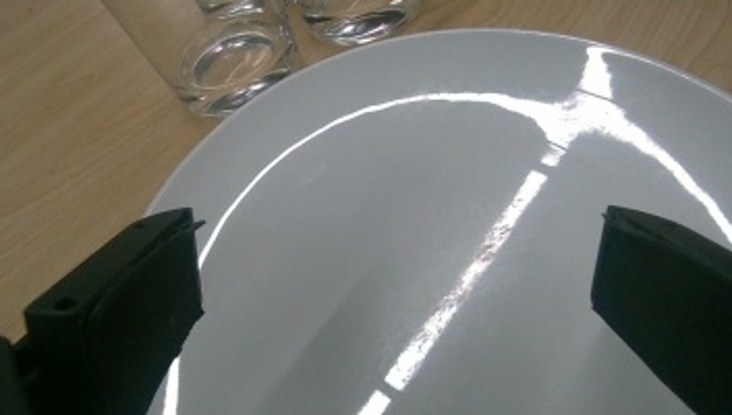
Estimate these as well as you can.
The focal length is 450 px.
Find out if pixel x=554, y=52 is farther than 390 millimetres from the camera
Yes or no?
no
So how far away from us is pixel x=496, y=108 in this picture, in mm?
169
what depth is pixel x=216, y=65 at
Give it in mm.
186
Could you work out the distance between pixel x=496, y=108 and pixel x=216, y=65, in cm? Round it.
12
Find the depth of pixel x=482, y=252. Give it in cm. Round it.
15
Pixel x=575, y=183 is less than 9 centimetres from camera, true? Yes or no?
no
